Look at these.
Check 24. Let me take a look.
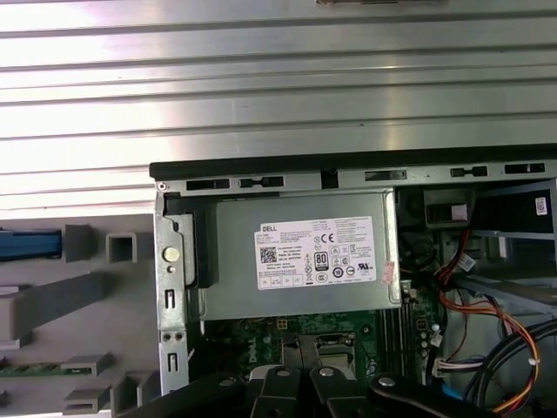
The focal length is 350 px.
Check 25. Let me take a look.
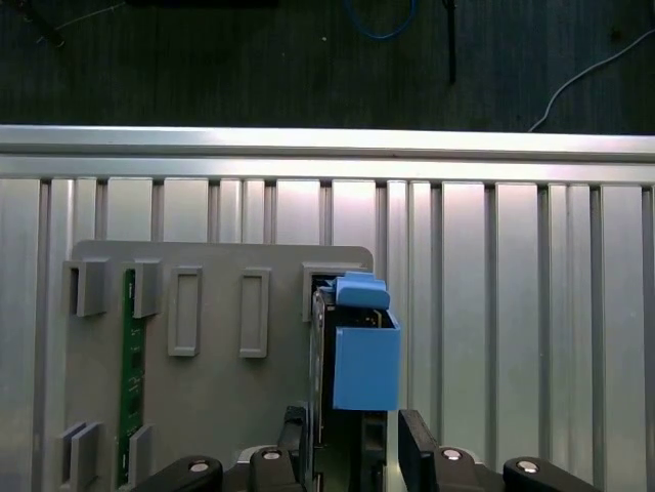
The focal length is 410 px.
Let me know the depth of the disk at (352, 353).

I'd say 12.5 cm.

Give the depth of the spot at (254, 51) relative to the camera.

About 113.0 cm from the camera.

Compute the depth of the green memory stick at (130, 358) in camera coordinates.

Looks like 25.3 cm.

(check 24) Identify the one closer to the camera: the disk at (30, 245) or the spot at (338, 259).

The closer one is the spot at (338, 259).

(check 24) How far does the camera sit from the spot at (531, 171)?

22.0 cm.

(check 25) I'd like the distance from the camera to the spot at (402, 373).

28.8 cm, roughly.

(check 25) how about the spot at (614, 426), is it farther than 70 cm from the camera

nope

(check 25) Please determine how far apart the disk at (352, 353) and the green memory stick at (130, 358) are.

Somewhere around 18.8 cm.

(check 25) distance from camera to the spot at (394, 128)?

113.0 cm, roughly.

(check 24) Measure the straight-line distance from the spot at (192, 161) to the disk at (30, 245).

It's about 19.0 cm.

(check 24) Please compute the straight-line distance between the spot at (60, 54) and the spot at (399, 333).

48.0 cm

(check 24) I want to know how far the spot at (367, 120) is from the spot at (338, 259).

Approximately 22.2 cm.

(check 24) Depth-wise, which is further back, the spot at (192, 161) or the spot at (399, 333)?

the spot at (399, 333)

